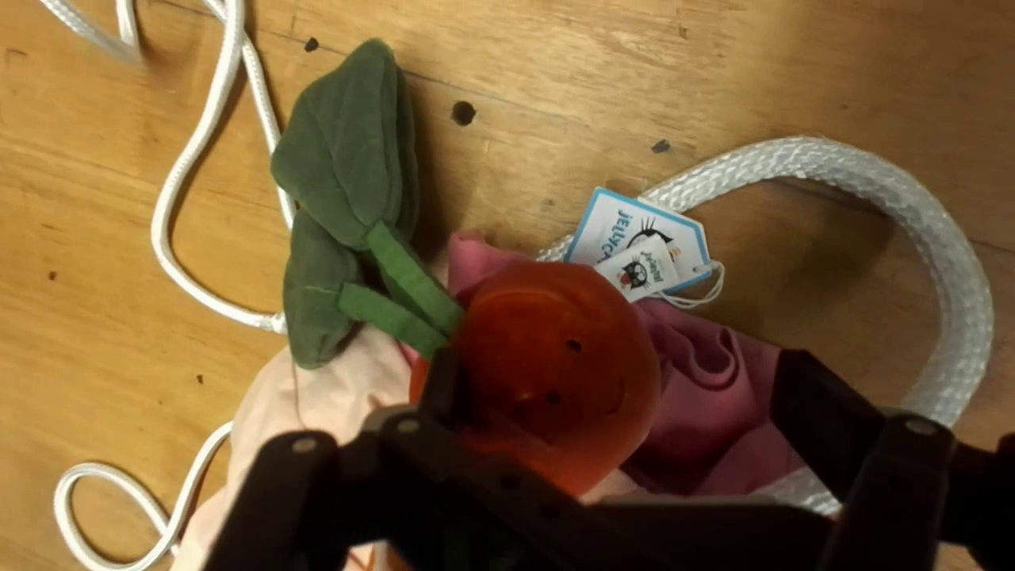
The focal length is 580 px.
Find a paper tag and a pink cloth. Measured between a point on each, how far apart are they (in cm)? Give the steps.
Paper tag: pixel (639, 270), depth ≈ 20.2 cm
Pink cloth: pixel (717, 450), depth ≈ 19.7 cm
Offset in the image plane ≈ 6.6 cm
Depth offset = 20.2 - 19.7 = 0.5 cm
Total distance = sqrt(offset in the image plane^2 + depth offset^2) = sqrt(6.6^2 + 0.5^2) = 6.6 cm
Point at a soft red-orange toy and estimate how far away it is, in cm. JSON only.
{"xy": [551, 343], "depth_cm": 15.9}
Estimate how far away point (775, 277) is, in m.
0.214
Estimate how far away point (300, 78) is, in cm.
24.2
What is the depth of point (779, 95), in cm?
20.3
